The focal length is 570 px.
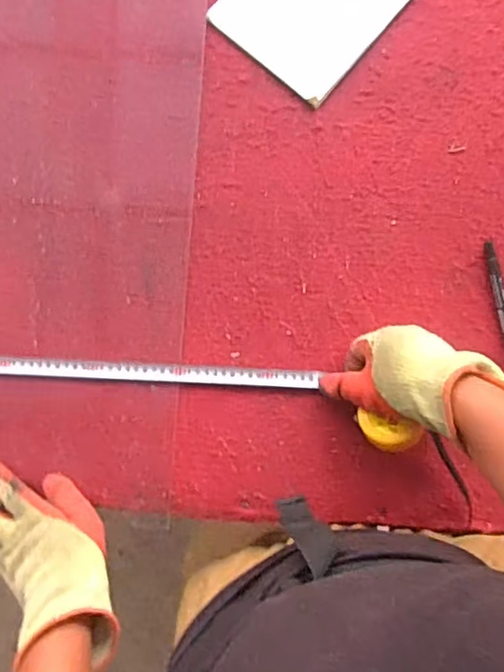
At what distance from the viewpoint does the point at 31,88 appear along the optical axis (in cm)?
65.6

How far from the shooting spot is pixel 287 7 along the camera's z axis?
26.32 inches

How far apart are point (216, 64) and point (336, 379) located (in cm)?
40.1

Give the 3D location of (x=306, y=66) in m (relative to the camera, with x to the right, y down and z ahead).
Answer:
(0.065, -0.325, 0.658)

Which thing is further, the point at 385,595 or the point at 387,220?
the point at 387,220

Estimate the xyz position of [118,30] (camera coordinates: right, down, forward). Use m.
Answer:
(-0.163, -0.374, 0.664)

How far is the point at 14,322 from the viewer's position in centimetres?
64.5

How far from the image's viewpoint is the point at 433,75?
67.1 centimetres

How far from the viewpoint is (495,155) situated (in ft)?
2.19

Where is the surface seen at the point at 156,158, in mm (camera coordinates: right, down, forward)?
(-113, -211, 658)

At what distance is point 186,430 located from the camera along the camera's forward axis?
0.65 meters

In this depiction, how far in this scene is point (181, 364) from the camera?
651 millimetres

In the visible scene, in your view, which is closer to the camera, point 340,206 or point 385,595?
point 385,595

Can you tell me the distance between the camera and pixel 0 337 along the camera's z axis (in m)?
0.64

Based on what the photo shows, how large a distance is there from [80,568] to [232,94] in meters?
0.54

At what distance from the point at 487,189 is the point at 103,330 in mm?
482

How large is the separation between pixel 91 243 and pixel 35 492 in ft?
0.92

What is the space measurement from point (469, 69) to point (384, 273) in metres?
0.28

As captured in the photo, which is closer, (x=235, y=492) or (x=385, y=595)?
(x=385, y=595)

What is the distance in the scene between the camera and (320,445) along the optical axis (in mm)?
648

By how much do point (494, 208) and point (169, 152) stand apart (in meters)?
0.39
